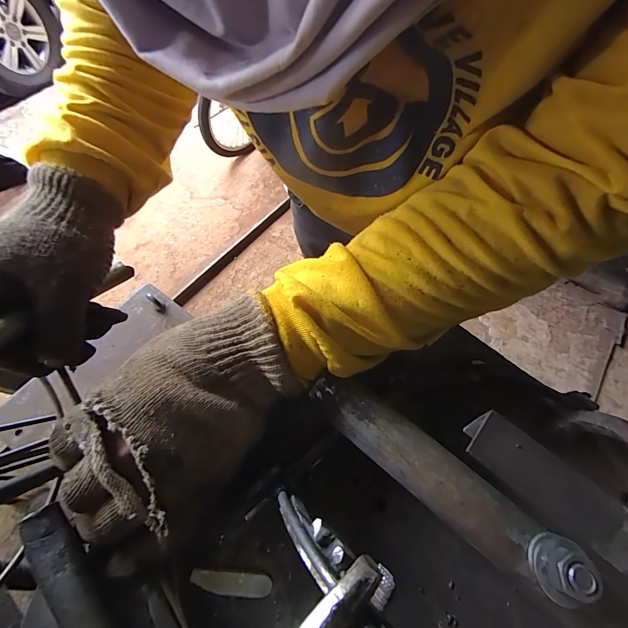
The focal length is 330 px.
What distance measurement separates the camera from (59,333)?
216mm

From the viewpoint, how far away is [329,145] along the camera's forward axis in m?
0.217

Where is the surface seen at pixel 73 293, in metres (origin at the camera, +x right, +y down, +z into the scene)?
(-0.159, -0.014, 0.217)

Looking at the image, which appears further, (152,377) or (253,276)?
(253,276)

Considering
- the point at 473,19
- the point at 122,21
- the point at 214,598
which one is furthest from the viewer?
the point at 214,598

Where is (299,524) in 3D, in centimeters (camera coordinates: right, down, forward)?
(-0.7, 9.5, 14.7)

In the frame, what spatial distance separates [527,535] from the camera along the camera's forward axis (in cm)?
16.8

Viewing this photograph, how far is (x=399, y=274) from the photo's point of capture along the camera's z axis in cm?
18.1

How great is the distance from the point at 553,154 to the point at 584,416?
0.524ft

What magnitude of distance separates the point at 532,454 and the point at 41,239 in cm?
29.1

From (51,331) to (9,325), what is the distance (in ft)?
0.069

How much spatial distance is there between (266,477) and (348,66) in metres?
0.202

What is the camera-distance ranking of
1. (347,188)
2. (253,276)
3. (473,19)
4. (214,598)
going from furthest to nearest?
(253,276), (347,188), (214,598), (473,19)

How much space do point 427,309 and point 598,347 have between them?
4.608 feet

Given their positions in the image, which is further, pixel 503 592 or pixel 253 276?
pixel 253 276

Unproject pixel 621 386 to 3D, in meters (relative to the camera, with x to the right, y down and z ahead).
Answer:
(1.069, 0.253, 1.139)

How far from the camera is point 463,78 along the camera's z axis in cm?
16.6

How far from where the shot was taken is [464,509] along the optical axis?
17.1 cm

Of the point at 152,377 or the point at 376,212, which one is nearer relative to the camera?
the point at 152,377

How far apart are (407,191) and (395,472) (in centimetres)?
18.1

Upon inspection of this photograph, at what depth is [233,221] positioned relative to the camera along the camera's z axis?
1386 mm

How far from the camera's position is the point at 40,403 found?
52.4 centimetres

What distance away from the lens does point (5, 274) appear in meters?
0.201
